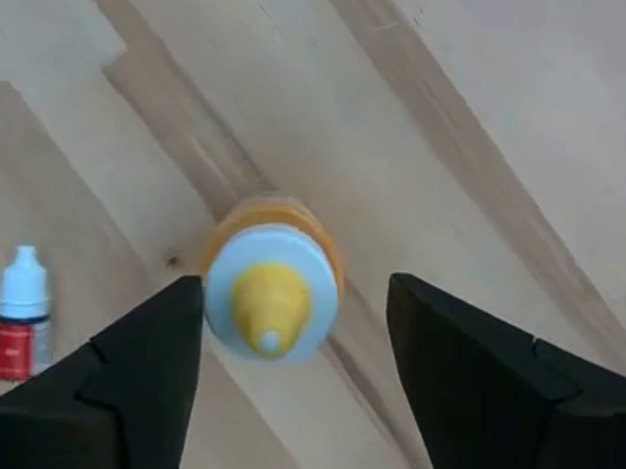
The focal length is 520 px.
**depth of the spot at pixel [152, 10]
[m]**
Its depth is about 0.186 metres.

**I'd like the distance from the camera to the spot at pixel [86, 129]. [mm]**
I'd say 190 millimetres.

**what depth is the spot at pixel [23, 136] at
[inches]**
7.4 inches or so.

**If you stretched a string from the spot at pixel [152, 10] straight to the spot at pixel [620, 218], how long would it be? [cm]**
roughly 18.9 centimetres

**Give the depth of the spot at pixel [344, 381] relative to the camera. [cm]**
About 20.8 centimetres.

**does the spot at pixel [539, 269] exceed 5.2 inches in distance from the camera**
Yes.

